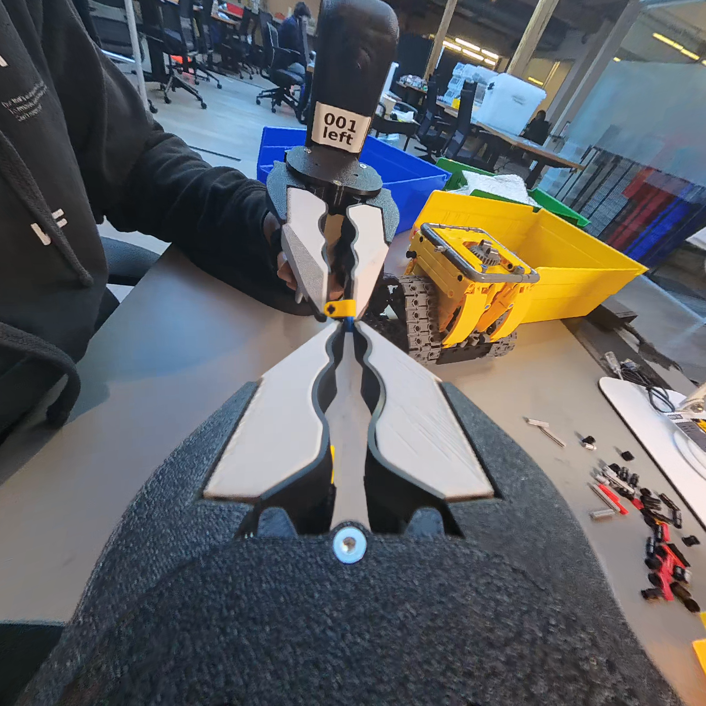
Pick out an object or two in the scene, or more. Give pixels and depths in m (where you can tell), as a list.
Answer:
- yellow tracked model (470,290): 0.246 m
- connector (338,309): 0.147 m
- blue bin (400,168): 0.609 m
- yellow bin (592,267)

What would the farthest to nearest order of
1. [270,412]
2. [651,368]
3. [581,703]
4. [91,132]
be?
1. [651,368]
2. [91,132]
3. [270,412]
4. [581,703]

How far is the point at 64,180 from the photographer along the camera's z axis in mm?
199

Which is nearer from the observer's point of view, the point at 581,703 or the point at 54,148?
the point at 581,703

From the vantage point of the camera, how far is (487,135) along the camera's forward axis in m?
3.032

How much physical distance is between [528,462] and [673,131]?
19.114ft

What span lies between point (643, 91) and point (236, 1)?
6.190 meters

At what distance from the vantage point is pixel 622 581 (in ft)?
0.694

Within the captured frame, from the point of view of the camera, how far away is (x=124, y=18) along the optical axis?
237.6 cm

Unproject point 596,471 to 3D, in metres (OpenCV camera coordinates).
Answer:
(0.228, 0.111, 0.278)

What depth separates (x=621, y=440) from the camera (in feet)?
1.040

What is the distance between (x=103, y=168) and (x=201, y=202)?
87 millimetres

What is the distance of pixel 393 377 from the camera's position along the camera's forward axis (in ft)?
0.320

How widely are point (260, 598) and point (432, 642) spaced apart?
2.6cm

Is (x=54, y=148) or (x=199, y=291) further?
(x=199, y=291)

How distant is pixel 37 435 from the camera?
0.179 m

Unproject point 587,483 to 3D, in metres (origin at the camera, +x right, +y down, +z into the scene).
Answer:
(0.209, 0.116, 0.265)

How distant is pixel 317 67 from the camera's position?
0.598 feet
